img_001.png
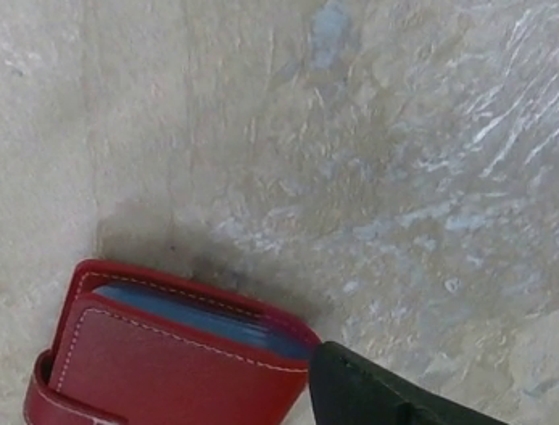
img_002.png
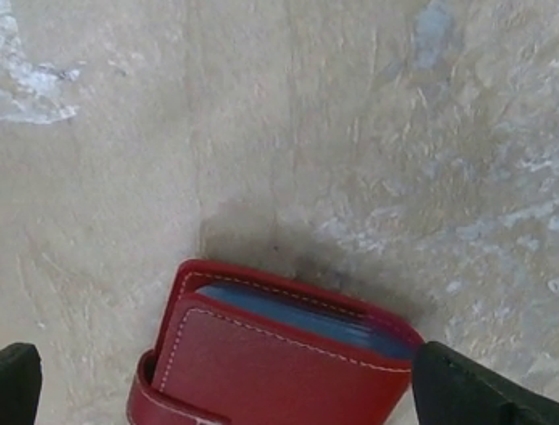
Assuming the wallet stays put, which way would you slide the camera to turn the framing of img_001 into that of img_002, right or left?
Left.
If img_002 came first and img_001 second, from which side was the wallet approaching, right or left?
Right.
